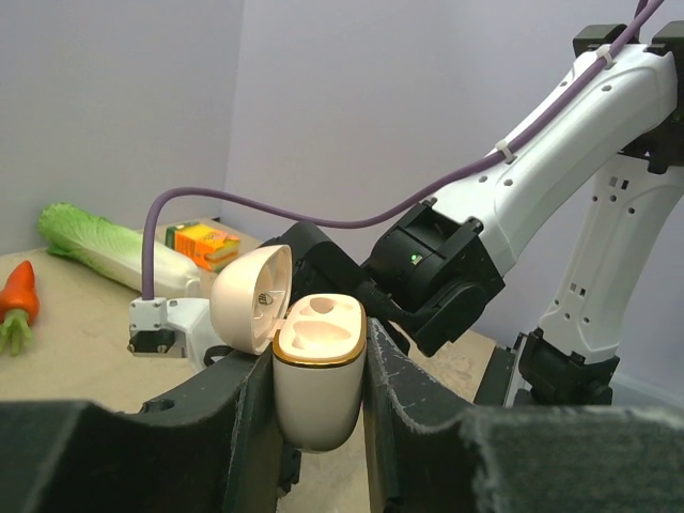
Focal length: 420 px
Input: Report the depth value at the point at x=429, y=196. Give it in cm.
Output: The point at x=429, y=196 sits about 32.0cm away.
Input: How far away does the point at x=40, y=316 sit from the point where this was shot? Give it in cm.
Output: About 51.7cm from the camera.
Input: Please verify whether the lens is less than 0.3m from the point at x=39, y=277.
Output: No
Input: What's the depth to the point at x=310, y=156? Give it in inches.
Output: Somewhere near 34.6in.
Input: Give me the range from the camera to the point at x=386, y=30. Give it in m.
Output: The depth is 0.748m.
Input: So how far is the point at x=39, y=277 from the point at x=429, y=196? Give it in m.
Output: It comes to 0.586m.
